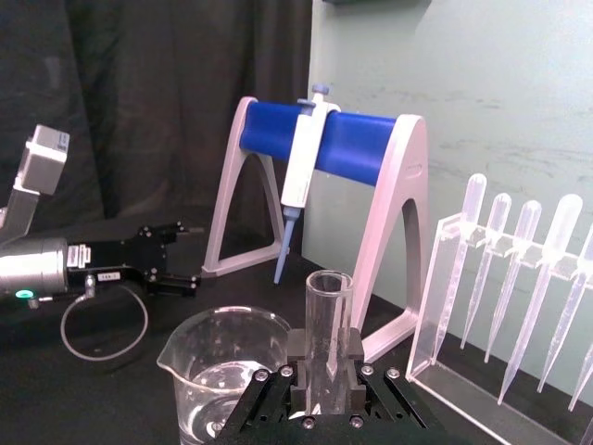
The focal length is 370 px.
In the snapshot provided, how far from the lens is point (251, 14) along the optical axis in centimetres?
81.2

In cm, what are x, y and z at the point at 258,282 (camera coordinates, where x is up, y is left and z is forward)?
(-9.4, 6.0, 58.1)

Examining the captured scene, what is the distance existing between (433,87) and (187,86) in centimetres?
51.5

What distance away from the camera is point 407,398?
12.4 cm

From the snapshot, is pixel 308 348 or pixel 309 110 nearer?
pixel 308 348

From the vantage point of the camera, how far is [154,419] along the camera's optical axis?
33.8 centimetres

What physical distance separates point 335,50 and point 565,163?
54.2 centimetres

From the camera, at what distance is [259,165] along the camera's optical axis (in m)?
0.59

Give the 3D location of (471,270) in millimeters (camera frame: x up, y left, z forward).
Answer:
(-97, -362, 750)

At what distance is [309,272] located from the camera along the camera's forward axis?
61.8 cm

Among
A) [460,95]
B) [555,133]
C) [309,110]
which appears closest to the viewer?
[309,110]

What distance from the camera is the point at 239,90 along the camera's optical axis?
0.86 metres

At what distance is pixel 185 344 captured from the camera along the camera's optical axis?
0.28 m

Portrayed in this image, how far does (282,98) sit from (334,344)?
840mm

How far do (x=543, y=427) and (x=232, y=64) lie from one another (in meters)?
0.83

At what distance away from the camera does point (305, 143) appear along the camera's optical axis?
40.5 centimetres

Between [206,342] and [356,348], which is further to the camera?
[206,342]

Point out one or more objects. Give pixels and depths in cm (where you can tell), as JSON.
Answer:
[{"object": "beaker", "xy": [222, 370]}, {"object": "tube", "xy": [326, 338], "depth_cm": 13.9}]
